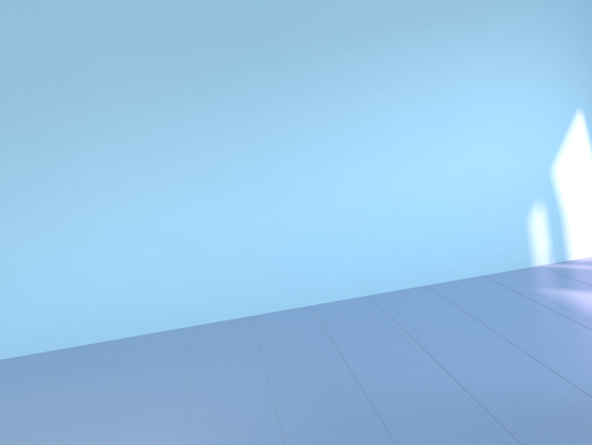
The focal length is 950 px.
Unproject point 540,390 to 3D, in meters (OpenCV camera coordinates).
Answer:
(0.97, 0.67, 3.74)

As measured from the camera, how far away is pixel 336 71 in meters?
6.23

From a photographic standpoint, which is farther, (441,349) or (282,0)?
(282,0)

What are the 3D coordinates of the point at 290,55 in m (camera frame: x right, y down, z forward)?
(-0.03, -1.09, 6.21)

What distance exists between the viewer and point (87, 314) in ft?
20.5

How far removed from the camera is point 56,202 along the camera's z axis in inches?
242

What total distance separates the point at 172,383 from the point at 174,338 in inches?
44.3

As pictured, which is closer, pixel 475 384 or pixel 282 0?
pixel 475 384

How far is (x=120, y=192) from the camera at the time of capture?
20.2 feet

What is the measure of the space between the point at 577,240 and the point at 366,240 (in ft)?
4.68

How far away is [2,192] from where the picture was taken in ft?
20.1

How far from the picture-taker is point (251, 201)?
20.4ft

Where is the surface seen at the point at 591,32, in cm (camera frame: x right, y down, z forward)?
(201, -129, 636)

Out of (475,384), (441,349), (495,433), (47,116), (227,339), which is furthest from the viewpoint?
(47,116)

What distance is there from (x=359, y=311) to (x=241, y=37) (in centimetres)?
193

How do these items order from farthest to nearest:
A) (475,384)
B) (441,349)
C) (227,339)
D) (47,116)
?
(47,116) > (227,339) > (441,349) > (475,384)

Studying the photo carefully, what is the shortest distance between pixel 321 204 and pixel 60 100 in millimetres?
1778

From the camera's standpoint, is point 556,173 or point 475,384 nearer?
point 475,384

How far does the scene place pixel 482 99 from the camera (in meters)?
6.29

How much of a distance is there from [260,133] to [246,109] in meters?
0.18

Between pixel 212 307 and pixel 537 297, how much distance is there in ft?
6.95

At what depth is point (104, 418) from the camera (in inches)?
175

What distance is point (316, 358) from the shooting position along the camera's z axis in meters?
4.87
